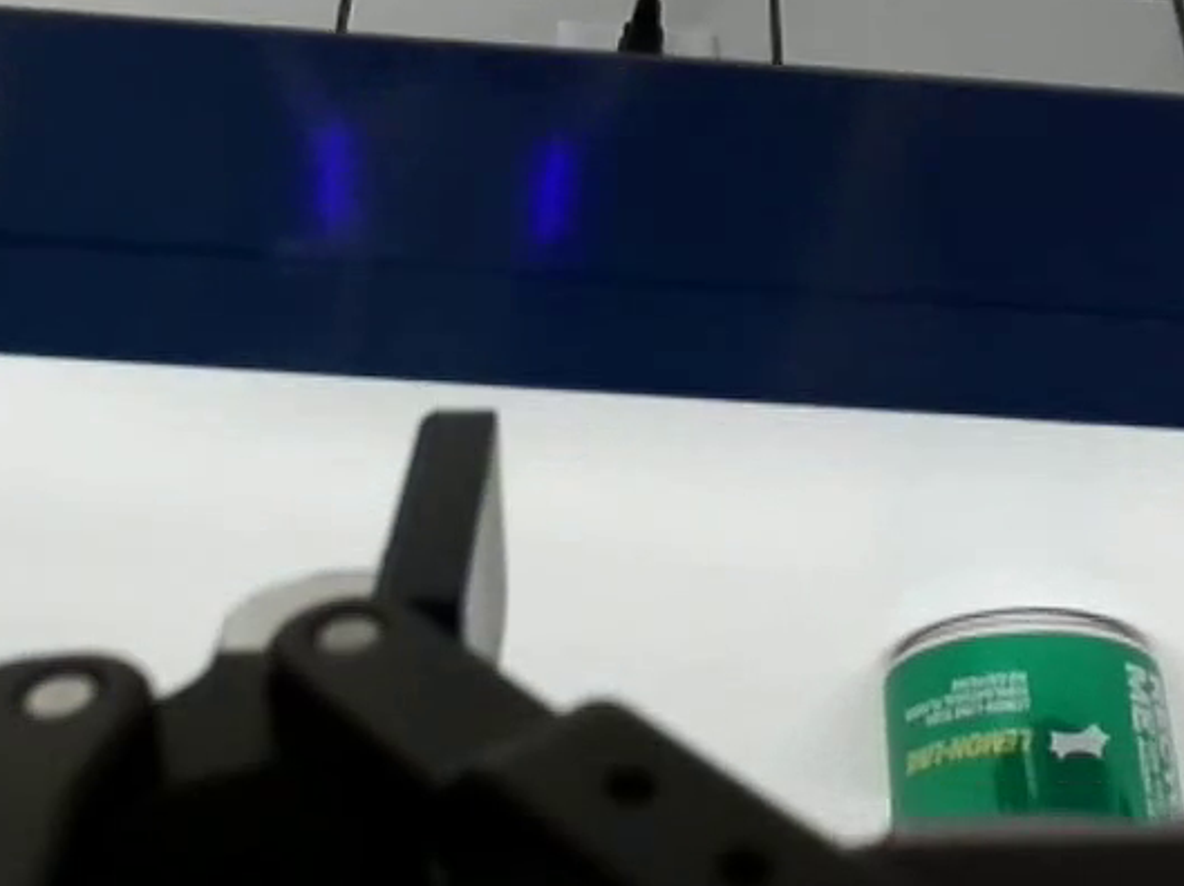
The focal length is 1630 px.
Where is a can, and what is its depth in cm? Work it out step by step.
Pixel: (1026, 723)
Endpoints: (885, 723), (1169, 712)
Size in the image = sqrt((1169 - 885)^2 + (723 - 712)^2) = 284 px
Actual size: about 5.8 cm
Distance from the camera = focal length * actual size / size in the image = 1630 * 5.8 / 284 = 33.3 cm
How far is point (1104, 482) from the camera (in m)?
0.286
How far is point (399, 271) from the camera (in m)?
0.273
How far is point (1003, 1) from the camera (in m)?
0.798
